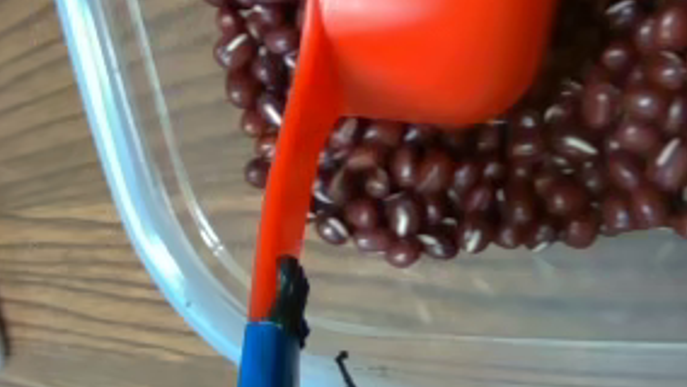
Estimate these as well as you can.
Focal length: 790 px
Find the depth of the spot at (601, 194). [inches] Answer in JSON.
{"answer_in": 5.2}
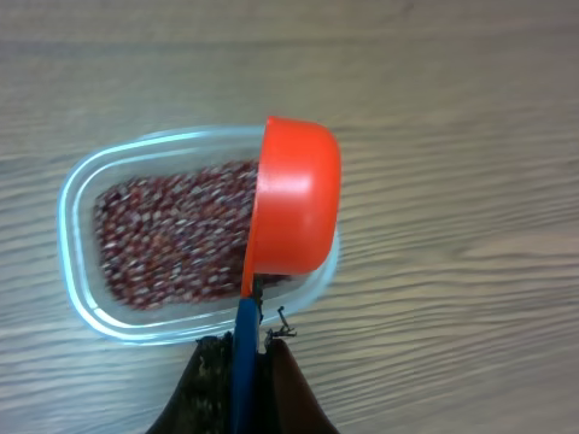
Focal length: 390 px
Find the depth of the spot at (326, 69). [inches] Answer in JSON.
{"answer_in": 13.6}
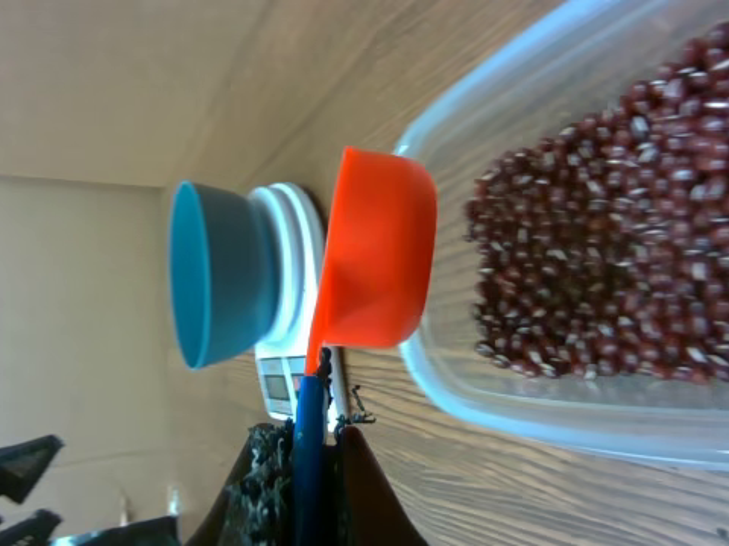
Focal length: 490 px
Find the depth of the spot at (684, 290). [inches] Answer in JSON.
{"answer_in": 6.1}
